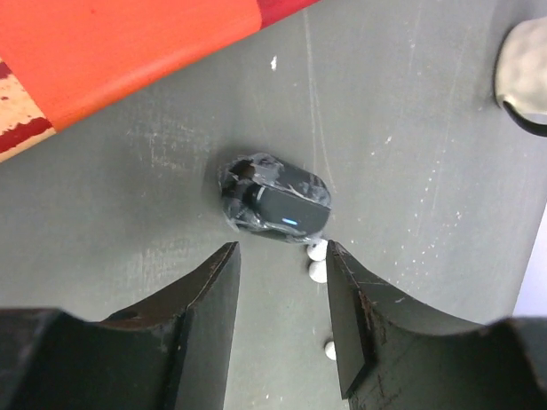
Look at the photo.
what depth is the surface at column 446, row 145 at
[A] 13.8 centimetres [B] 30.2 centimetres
B
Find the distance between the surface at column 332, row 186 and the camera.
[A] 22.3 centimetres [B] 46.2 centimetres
A
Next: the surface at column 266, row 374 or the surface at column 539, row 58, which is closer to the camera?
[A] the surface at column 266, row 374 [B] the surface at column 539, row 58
A
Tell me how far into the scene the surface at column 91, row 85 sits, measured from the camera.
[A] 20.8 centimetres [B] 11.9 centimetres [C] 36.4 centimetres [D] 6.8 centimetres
B
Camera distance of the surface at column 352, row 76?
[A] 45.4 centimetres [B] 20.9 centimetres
B
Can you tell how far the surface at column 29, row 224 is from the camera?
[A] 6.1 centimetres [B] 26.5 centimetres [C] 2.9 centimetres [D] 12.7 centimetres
D
